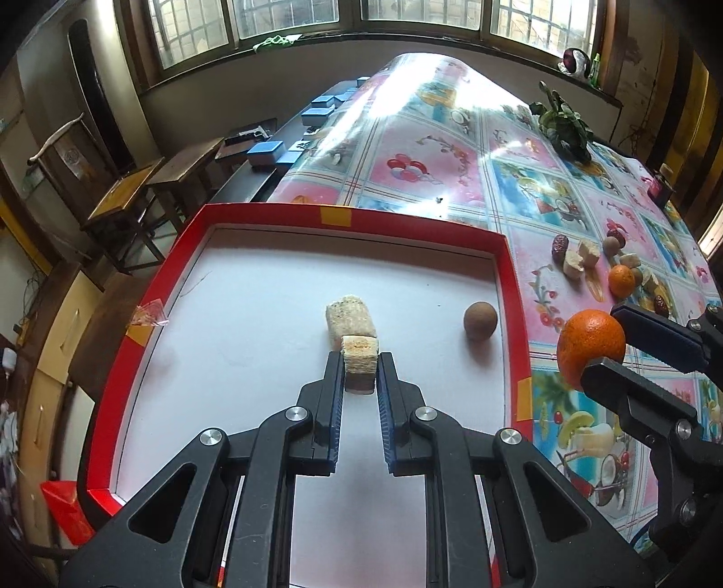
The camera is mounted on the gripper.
Prompt: Given the spot at 129,332 and the spot at 290,81, return the one closer to the camera. Reply in plain English.
Response: Of the spot at 129,332 and the spot at 290,81, the lower depth value goes to the spot at 129,332.

Prompt: How far is the spot at 170,280 located from the spot at 322,268? Reply in plain English.
Response: The estimated distance from the spot at 322,268 to the spot at 170,280 is 126 millimeters.

Prompt: What's the camera depth reading for the spot at 170,280? Reply in plain English.
Response: The camera sees the spot at 170,280 at a depth of 187 millimeters.

Prompt: Can you see whether the spot at 546,197 or the spot at 309,507 is farther from the camera? Reply in plain English.
Response: When the spot at 546,197 and the spot at 309,507 are compared by camera distance, the farther is the spot at 546,197.

Prompt: I'm trying to figure out if the spot at 322,268 or the spot at 249,445 is closer to the camera. Which? Reply in plain English.
Response: In the comparison between the spot at 322,268 and the spot at 249,445, the closer to the camera is the spot at 249,445.

